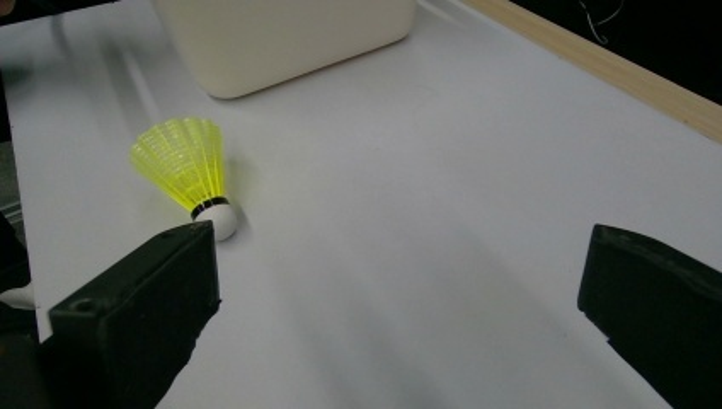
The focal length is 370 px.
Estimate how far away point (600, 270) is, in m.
0.075
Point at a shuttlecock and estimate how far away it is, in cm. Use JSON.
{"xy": [176, 152], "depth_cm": 24.4}
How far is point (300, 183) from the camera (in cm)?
28.9
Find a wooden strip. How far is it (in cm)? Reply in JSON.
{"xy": [690, 108], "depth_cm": 36.0}
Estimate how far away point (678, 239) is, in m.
0.250
